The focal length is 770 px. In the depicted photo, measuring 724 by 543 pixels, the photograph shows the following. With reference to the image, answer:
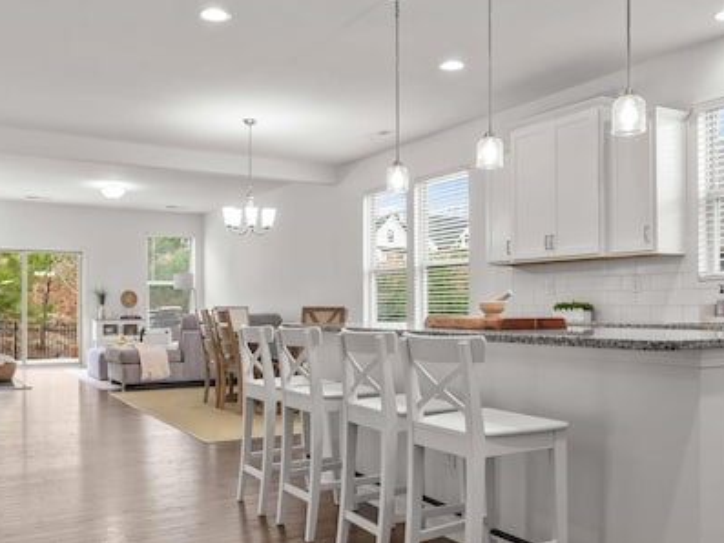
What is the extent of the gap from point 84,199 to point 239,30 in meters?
8.56

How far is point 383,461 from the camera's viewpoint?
2992 millimetres

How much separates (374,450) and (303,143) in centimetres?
490

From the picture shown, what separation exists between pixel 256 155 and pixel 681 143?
16.3ft

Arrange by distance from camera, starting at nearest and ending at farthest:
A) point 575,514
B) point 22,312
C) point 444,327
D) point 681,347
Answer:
point 681,347, point 575,514, point 444,327, point 22,312

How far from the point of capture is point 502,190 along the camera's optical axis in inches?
247

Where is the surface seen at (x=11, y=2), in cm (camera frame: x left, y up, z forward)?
(200, 153, 444)

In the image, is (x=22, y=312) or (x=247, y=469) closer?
(x=247, y=469)

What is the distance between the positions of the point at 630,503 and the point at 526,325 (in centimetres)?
97

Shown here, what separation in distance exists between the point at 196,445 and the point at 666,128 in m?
4.06

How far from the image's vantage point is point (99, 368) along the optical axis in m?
10.3

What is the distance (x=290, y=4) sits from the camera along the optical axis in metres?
4.50

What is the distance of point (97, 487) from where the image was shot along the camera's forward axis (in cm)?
451

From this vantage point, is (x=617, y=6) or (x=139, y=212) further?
(x=139, y=212)

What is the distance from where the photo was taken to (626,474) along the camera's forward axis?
103 inches

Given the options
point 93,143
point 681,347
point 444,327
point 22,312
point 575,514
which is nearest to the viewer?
point 681,347

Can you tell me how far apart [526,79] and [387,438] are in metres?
3.84

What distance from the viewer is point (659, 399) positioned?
2.53 meters

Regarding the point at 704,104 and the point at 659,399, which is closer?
the point at 659,399

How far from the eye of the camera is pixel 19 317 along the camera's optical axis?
12.9 metres

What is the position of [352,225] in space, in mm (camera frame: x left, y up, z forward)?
(108, 561, 9326)

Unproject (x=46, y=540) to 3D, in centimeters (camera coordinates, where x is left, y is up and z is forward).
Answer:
(144, -123, 351)

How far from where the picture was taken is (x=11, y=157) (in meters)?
8.54
